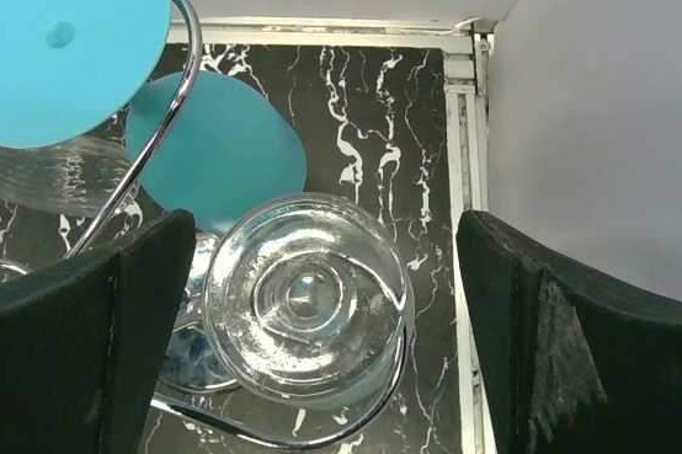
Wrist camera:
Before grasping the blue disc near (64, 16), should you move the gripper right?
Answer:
No.
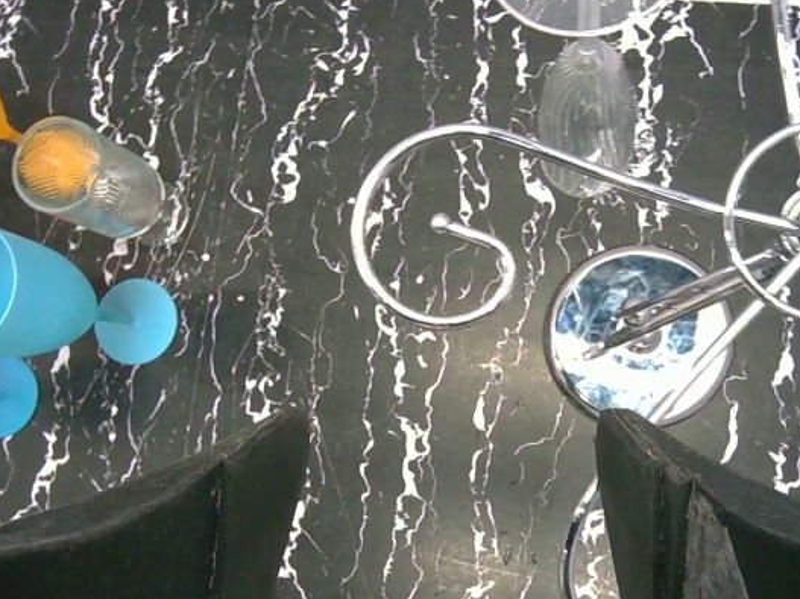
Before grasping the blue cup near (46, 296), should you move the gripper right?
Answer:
No.
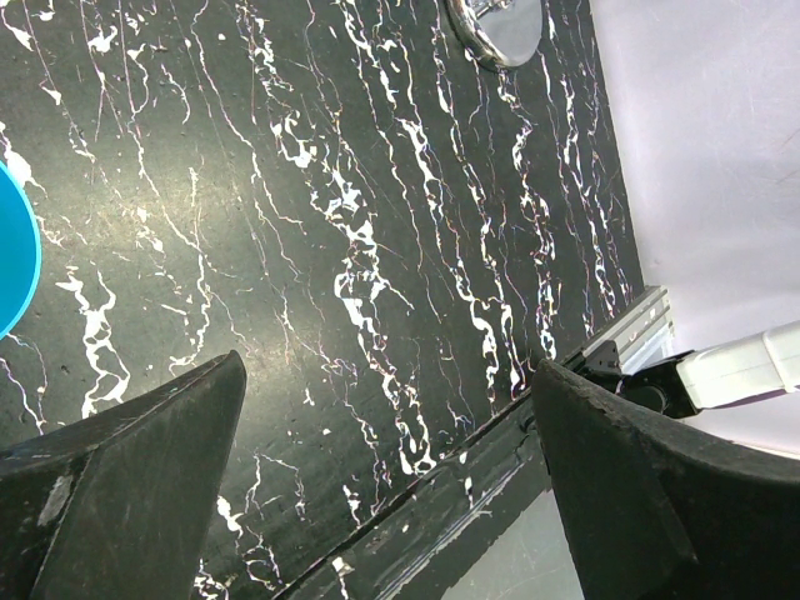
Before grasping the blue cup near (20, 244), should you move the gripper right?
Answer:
No.
